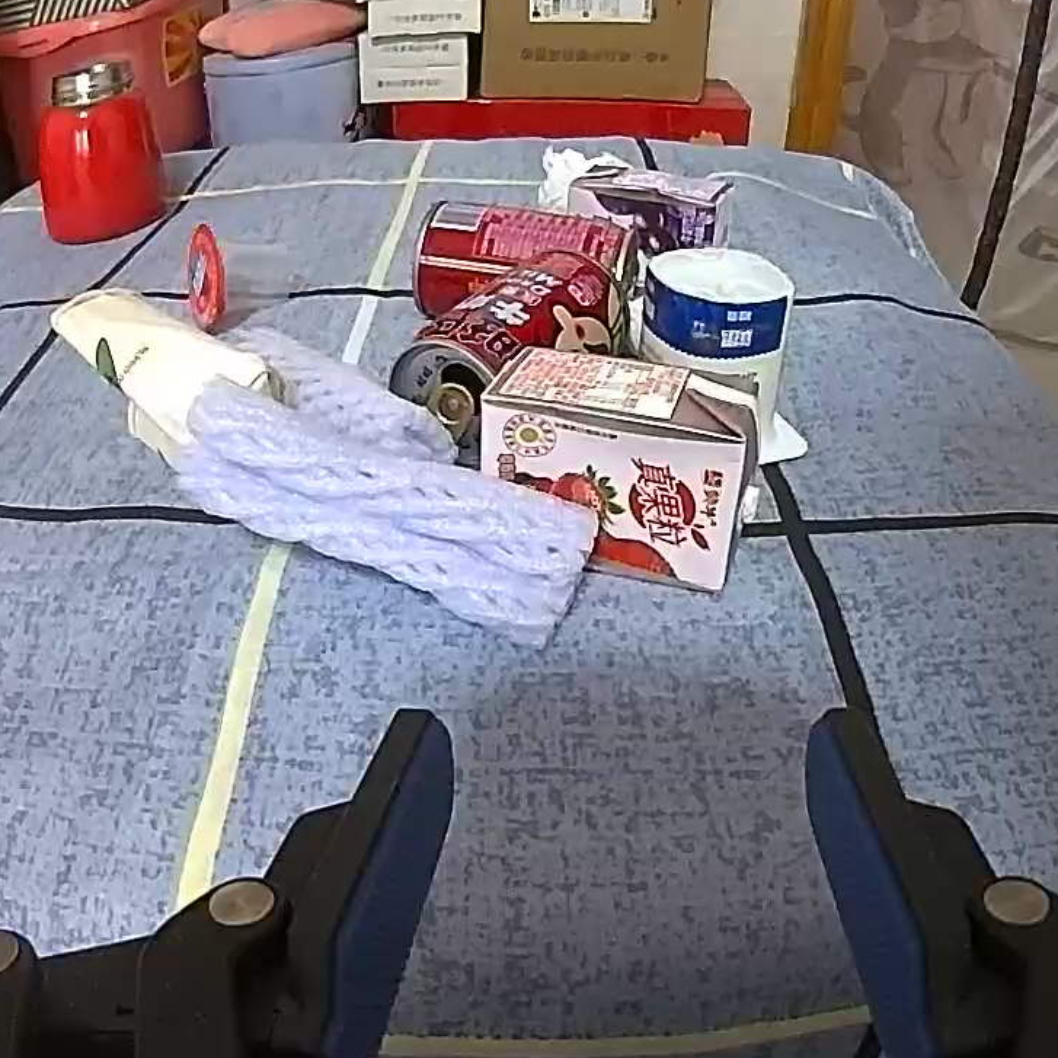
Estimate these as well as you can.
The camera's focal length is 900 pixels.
Can you confirm whether the strawberry milk carton at (658, 446) is narrower than 0.2 m?
Yes.
When the strawberry milk carton at (658, 446) is moved to the red jar, is the motion up or down in the image?
Up.
For a robot that picked up the strawberry milk carton at (658, 446), which way would it carry it to reach the red jar, left or right in the frame?
Left.
